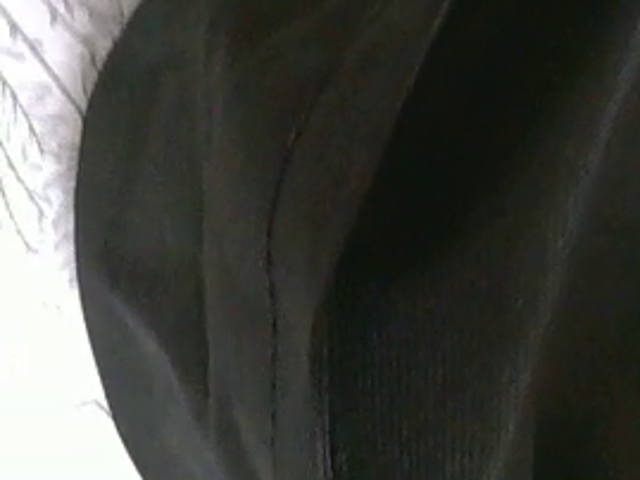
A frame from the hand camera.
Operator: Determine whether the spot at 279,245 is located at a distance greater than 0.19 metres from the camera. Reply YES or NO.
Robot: NO
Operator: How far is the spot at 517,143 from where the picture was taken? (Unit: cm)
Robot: 14.2 centimetres
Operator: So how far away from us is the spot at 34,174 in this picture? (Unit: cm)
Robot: 21.3 centimetres
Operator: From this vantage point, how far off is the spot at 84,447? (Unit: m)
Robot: 0.227 metres
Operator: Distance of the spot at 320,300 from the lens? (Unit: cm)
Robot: 12.2 centimetres
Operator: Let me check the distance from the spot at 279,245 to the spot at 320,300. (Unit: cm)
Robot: 1.1 centimetres
